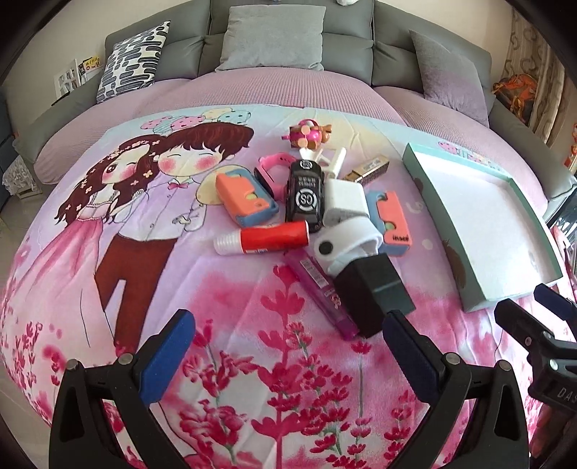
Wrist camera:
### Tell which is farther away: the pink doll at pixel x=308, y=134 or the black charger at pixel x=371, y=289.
Farther: the pink doll

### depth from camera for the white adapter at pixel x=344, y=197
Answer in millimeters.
Around 191 millimeters.

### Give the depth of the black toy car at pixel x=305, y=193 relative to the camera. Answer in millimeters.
That's 182 millimeters.

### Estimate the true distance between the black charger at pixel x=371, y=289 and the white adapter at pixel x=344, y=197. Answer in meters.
About 0.094 meters apart.

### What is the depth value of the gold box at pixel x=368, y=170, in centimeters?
Roughly 22.9 centimeters from the viewpoint.

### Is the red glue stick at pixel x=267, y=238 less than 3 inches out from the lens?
no

